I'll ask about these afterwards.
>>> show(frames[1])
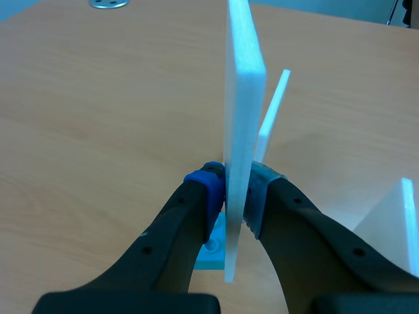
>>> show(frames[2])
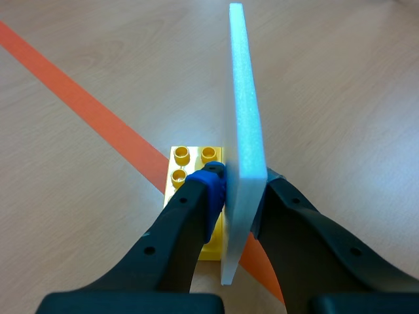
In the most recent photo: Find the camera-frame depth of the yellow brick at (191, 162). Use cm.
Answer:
Roughly 16.0 centimetres from the viewpoint.
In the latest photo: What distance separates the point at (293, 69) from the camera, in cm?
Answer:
22.5 centimetres.
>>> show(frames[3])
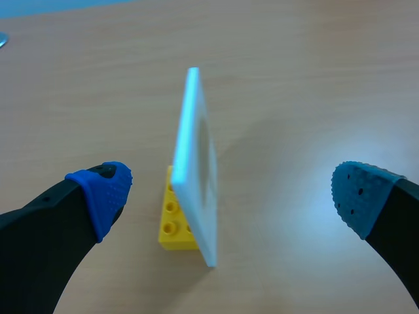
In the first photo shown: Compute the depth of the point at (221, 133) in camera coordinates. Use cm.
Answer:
Roughly 28.9 centimetres.
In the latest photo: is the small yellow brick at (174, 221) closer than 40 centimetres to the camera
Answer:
yes
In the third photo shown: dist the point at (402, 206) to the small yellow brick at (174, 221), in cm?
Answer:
13.4 centimetres
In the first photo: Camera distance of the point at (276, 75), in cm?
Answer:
The depth is 35.9 centimetres.
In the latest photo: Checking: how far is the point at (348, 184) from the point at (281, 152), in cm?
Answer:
About 13.5 centimetres apart.
